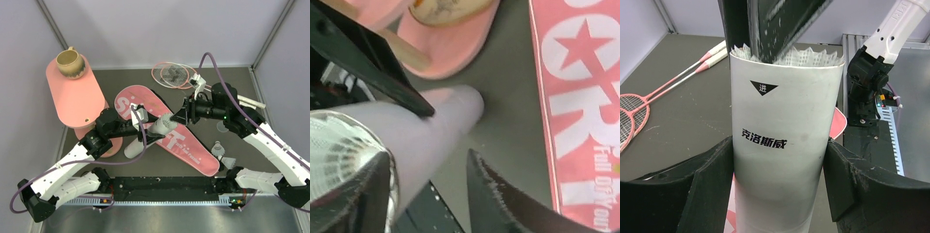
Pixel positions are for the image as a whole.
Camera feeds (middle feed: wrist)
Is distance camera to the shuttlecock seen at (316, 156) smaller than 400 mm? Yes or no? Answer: Yes.
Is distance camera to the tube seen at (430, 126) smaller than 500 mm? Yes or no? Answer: Yes.
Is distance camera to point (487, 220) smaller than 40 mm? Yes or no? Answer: No.
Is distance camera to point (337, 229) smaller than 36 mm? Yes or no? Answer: No.
